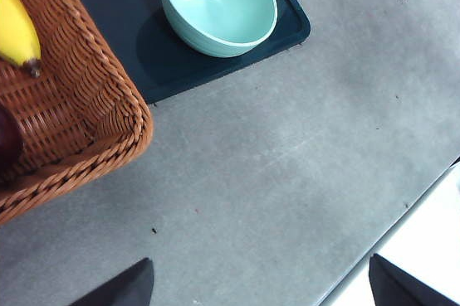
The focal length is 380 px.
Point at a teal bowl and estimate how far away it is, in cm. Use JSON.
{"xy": [224, 16], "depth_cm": 43.0}
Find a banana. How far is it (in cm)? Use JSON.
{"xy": [13, 34], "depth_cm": 27.7}
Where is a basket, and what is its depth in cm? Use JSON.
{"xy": [82, 115], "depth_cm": 32.3}
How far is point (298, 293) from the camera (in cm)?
37.8
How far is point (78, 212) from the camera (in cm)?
30.9
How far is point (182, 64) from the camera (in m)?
0.391
